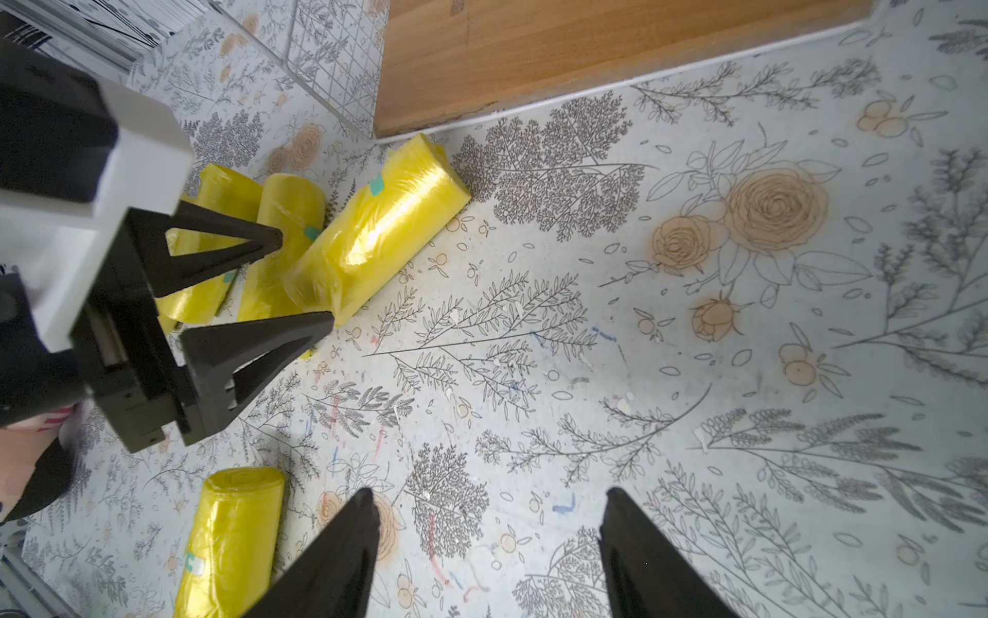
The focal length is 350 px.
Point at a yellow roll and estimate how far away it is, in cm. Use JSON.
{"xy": [399, 211], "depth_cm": 20.9}
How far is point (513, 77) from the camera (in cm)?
22.5
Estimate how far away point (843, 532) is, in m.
0.138
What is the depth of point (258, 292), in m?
0.253
